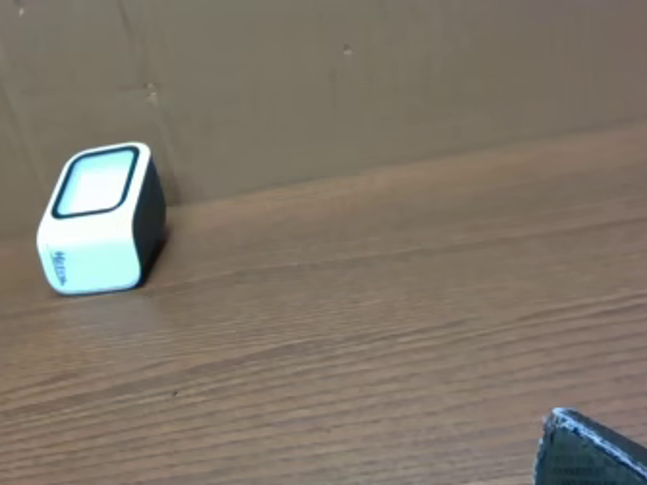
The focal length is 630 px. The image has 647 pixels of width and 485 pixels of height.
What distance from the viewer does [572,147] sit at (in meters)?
0.597

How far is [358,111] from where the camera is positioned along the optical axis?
61.3 cm

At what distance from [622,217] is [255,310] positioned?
27.2 cm

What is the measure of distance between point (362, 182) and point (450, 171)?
8.2 centimetres

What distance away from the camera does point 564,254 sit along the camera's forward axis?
455mm

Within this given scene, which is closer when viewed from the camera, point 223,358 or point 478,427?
point 478,427

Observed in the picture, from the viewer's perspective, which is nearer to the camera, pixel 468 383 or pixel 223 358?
pixel 468 383

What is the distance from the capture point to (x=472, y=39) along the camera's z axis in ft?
1.916

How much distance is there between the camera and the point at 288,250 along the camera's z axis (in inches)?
20.72

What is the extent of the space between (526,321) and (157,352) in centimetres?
24.1

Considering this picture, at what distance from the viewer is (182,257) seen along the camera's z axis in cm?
55.0

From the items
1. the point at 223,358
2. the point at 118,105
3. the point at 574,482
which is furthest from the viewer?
the point at 118,105

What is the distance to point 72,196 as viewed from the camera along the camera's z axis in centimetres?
52.8

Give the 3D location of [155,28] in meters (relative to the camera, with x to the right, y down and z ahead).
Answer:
(-0.161, -0.205, 0.574)

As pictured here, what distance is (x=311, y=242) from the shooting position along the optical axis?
1.748 feet

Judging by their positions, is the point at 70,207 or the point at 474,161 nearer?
the point at 70,207

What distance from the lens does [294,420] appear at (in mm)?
359

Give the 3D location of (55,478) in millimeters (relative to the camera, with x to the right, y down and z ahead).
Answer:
(-154, 136, 346)

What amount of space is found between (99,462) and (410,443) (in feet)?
0.573

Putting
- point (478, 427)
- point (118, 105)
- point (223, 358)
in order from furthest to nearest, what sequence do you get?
1. point (118, 105)
2. point (223, 358)
3. point (478, 427)

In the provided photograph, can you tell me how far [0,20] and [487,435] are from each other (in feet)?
1.827

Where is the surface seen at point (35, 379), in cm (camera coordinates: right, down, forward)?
(-20.6, 9.9, 42.8)

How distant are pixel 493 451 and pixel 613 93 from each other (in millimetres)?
413
